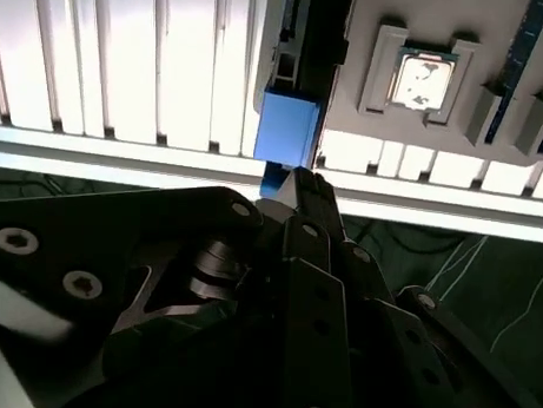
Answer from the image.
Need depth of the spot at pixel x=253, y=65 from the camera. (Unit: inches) 12.7 in
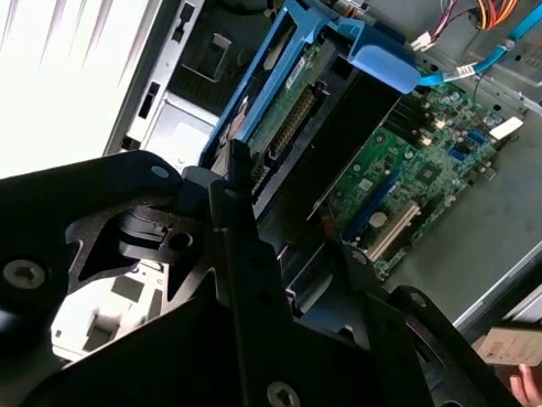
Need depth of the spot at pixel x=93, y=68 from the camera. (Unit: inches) 17.2 in
